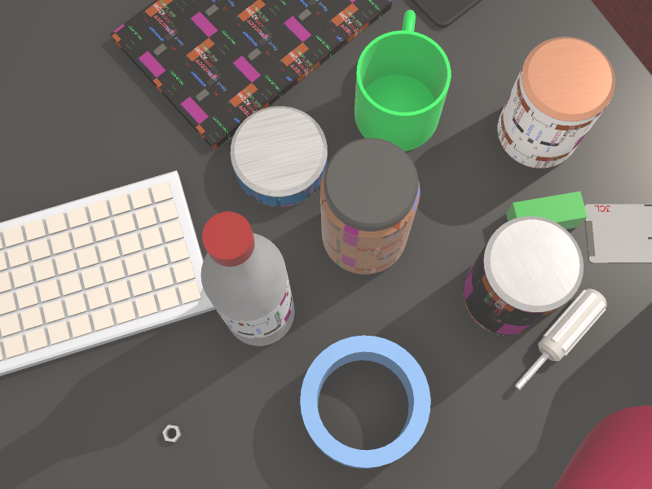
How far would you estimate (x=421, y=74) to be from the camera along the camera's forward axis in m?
0.758

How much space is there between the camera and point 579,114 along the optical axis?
25.44 inches

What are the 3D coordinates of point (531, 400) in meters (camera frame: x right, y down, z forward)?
(0.172, 0.131, 0.694)

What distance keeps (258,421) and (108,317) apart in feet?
0.505

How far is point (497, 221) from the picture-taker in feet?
2.420

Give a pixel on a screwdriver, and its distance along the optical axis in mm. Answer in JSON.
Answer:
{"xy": [568, 329], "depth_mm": 687}

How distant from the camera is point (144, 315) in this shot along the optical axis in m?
0.700

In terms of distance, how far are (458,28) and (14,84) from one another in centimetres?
42.3

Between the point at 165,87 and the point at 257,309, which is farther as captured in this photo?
the point at 165,87

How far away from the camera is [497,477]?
0.677 m

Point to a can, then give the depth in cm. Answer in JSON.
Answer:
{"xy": [555, 101], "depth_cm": 64.9}

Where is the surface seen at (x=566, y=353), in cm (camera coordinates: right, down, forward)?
(20.1, 9.1, 69.2)

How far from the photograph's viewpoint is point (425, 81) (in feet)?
2.507

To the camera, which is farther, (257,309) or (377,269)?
(377,269)

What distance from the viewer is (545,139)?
2.257ft

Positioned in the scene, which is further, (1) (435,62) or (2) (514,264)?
(1) (435,62)

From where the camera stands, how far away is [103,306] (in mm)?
705

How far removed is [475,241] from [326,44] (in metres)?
0.230
